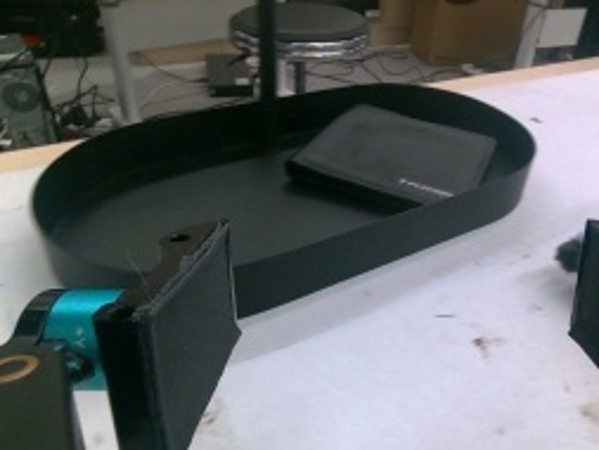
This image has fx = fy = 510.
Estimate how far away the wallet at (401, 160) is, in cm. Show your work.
Actual size ≈ 10.7 cm
Edges: (313, 138), (478, 180)
Apparent size = √((478 − 313)² + (180 − 138)²) = 170 px
Depth = focal length × actual size ÷ apparent size = 510 × 10.7 ÷ 170 = 32.1 cm
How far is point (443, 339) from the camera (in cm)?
22.3
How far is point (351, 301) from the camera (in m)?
0.238
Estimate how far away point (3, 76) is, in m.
1.297
